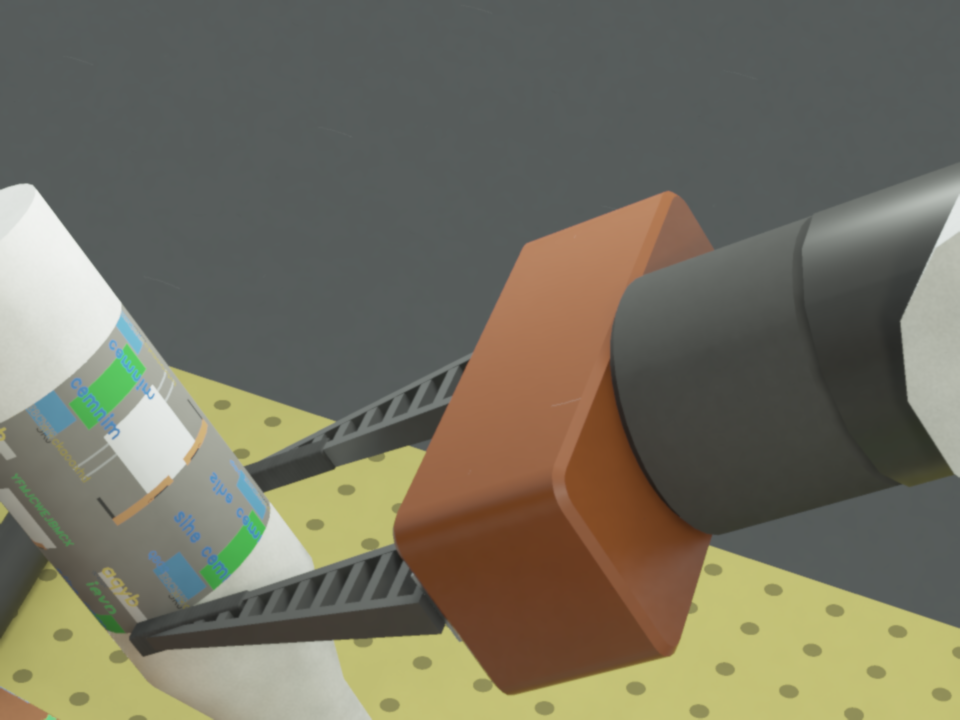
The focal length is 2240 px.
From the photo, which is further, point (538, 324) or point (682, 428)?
point (538, 324)

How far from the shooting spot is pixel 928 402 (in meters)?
0.49

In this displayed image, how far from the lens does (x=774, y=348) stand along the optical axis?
20.27 inches

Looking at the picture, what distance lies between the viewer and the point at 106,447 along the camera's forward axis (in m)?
0.60

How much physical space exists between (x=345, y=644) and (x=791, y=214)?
5.081 ft

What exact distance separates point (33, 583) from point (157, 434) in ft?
1.06

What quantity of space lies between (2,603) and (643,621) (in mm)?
430

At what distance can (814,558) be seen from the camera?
192.1 cm

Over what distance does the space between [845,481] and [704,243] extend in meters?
0.10

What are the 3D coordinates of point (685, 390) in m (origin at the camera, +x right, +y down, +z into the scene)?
(0.048, 0.007, 0.527)

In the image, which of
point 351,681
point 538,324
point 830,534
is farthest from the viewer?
point 830,534

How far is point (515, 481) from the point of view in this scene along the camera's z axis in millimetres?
516

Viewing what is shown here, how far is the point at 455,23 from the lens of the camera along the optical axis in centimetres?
272.5

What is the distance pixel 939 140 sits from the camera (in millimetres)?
2516

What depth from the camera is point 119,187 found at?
2.40 m

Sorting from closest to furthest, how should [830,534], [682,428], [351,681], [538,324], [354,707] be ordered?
[682,428], [538,324], [354,707], [351,681], [830,534]

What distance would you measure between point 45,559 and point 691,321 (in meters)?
0.46

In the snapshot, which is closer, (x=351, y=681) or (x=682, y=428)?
(x=682, y=428)

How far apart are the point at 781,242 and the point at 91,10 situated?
2306mm

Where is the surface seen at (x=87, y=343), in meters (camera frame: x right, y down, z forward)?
(-0.105, -0.004, 0.599)

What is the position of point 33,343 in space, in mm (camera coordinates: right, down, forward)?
(-118, -4, 590)

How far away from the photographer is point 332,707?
66.4 centimetres
